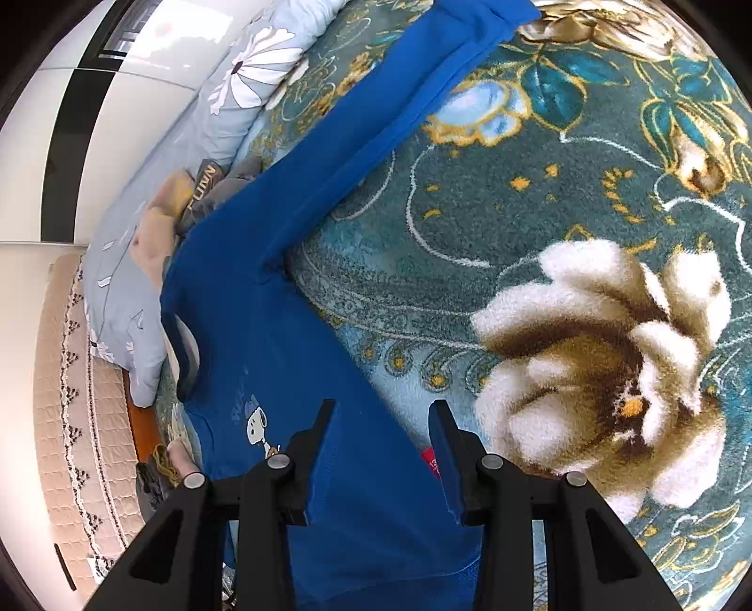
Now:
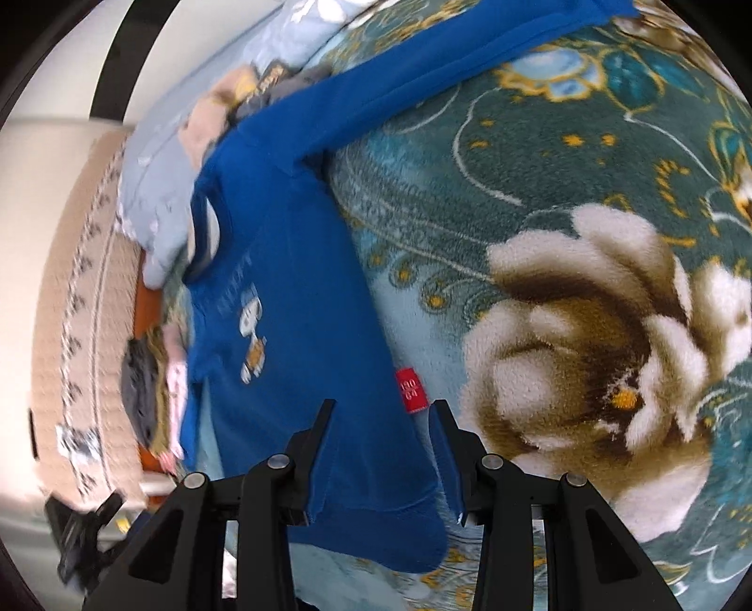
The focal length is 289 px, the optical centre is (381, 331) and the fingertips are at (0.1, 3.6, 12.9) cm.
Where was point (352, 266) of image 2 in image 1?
[345, 363]
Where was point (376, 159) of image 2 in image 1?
[335, 250]
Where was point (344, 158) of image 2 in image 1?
[302, 255]
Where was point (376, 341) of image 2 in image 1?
[390, 425]
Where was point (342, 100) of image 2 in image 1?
[285, 194]
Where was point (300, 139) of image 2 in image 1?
[255, 244]
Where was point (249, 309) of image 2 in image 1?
[253, 419]
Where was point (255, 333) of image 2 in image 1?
[265, 440]
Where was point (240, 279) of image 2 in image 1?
[243, 394]
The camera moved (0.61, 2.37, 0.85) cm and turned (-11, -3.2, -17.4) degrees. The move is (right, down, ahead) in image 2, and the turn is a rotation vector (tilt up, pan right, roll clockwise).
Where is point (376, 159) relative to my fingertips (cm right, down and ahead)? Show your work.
In image 1: (335, 250)
Lens distortion: too large to triangulate
Estimated depth ≈ 19.8 cm
Right of the camera ≈ -0.4 cm
Down from the camera ≈ -13.5 cm
Offset = (right, down, depth) - fingertips = (-0.4, -13.5, 19.8) - (0.1, 3.6, 12.9) = (-0.5, -17.1, 6.9) cm
Between the fingers? no
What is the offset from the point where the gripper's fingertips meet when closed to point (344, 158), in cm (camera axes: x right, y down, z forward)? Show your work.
In image 1: (302, 255)
Lens distortion: too large to triangulate
Estimated depth ≈ 22.5 cm
Right of the camera ≈ -3.4 cm
Down from the camera ≈ -15.5 cm
Offset = (right, down, depth) - fingertips = (-3.4, -15.5, 22.5) - (0.1, 3.6, 12.9) = (-3.5, -19.1, 9.6) cm
Between the fingers? no
